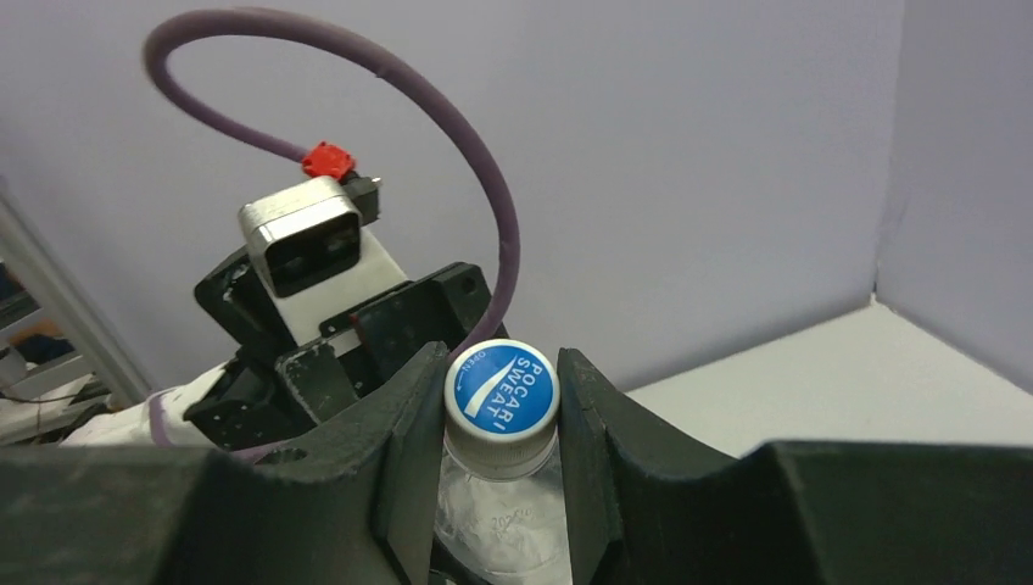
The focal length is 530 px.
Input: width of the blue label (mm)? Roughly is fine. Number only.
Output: 23
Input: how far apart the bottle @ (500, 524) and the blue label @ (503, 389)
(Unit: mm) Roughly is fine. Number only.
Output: 79
